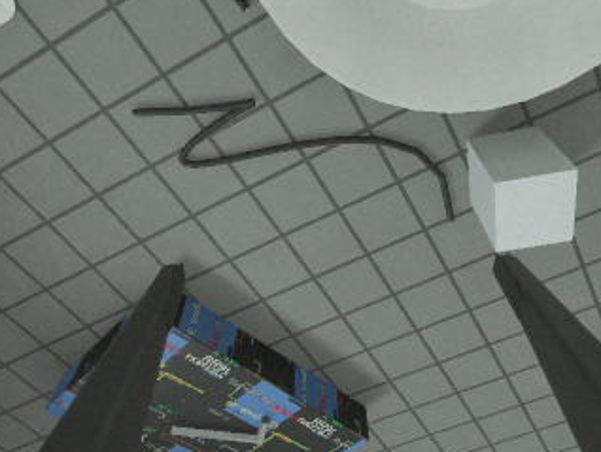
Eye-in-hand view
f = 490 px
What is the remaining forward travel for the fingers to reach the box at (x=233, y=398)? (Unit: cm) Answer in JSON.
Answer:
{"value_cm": 10.0}
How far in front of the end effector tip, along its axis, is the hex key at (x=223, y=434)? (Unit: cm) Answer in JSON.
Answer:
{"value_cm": 9.8}
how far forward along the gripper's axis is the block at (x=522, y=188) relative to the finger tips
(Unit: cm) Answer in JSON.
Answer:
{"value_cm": 7.5}
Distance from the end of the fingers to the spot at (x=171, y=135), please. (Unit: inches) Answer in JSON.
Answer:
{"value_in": 5.7}
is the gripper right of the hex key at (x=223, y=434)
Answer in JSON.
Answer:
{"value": true}
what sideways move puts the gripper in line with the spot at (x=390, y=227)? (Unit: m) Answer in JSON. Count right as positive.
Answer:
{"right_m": 0.039}
